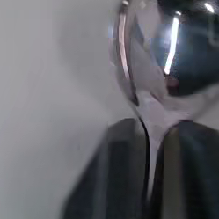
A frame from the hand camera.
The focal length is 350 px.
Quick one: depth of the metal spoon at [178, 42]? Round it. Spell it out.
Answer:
ten centimetres
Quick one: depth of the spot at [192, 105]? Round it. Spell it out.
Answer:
ten centimetres
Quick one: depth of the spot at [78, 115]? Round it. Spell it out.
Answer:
eleven centimetres
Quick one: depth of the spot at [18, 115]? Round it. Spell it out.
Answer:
eleven centimetres
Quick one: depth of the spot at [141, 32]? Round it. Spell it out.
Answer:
ten centimetres
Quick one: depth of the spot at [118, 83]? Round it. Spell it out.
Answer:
ten centimetres
